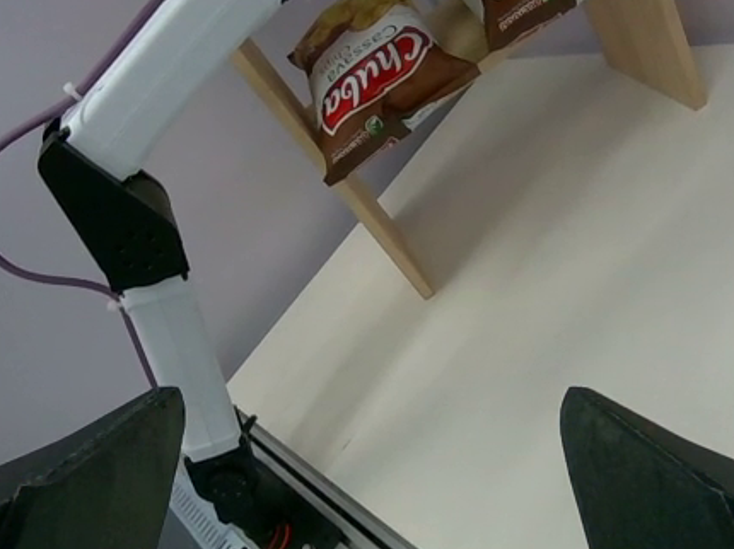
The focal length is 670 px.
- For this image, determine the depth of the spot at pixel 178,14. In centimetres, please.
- about 45.7 cm
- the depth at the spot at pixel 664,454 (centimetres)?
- about 9.8 cm
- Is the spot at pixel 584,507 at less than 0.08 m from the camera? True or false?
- false
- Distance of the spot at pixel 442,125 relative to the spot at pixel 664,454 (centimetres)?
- about 103.4 cm
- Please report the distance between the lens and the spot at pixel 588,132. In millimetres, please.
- about 869 mm
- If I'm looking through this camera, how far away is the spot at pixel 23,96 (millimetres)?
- about 781 mm
